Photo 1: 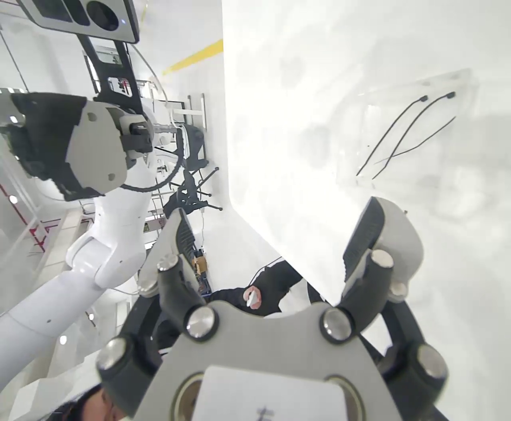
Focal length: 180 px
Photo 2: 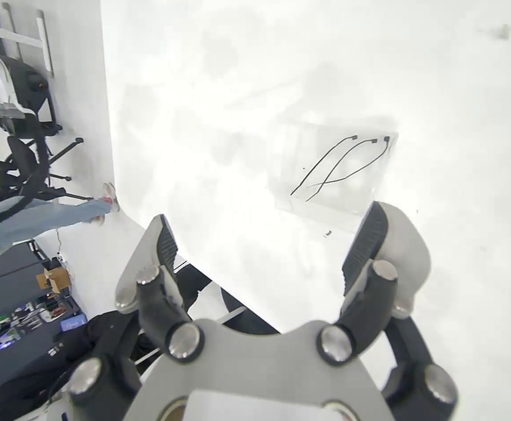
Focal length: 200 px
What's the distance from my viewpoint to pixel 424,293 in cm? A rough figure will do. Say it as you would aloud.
Twenty centimetres.
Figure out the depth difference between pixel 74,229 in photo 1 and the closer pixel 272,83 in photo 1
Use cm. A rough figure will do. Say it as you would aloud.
Three hundred sixty-one centimetres.
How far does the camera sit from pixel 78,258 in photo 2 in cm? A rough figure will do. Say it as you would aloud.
Three hundred two centimetres.
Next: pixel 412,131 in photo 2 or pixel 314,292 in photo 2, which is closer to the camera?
Pixel 412,131 in photo 2.
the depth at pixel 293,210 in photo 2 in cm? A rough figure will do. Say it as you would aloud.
Twenty-five centimetres.
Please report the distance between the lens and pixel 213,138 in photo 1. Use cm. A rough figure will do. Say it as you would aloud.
Two hundred forty-one centimetres.
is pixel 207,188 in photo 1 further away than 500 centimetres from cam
No.
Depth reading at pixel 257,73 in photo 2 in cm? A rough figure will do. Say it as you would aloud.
Twenty-two centimetres.
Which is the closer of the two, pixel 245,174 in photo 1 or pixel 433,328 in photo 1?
Pixel 433,328 in photo 1.
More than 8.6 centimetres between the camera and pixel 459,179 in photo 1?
Yes.
